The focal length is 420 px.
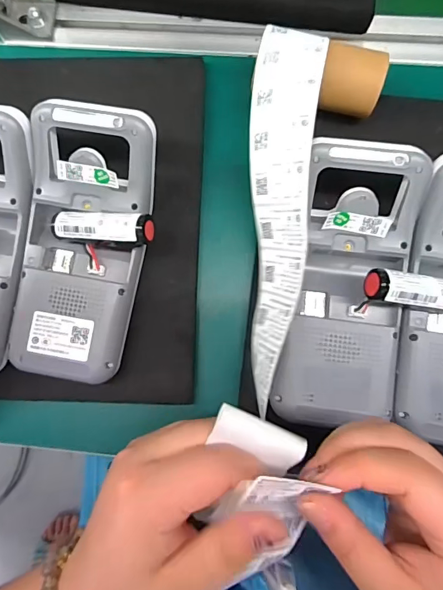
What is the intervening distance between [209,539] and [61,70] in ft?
1.014

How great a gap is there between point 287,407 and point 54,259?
0.177 m

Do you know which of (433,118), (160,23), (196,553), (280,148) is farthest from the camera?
(160,23)

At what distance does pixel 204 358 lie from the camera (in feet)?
0.973

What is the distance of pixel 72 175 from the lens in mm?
250

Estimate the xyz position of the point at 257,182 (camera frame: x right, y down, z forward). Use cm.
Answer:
(2.2, -6.9, 25.1)

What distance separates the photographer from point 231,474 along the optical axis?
0.635 feet

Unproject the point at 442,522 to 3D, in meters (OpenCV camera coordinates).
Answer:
(0.087, 0.088, 0.184)

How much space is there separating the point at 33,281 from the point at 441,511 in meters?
0.243

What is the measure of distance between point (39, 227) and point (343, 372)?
0.697ft

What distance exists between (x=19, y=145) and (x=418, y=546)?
29.1 cm

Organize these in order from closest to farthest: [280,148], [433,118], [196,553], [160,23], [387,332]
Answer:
[196,553], [280,148], [387,332], [433,118], [160,23]

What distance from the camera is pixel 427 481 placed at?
0.188m

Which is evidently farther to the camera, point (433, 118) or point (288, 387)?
point (433, 118)

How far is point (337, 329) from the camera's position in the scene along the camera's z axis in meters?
0.265

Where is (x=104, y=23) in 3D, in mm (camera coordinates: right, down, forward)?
(-99, -228, 326)

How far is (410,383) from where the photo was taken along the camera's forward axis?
10.48 inches

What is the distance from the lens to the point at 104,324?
0.266m

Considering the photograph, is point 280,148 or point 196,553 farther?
point 280,148

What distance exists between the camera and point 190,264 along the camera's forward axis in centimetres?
29.2

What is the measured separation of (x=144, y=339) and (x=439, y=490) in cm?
17.7

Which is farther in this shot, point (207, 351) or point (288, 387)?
point (207, 351)

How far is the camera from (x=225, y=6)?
30.4 centimetres
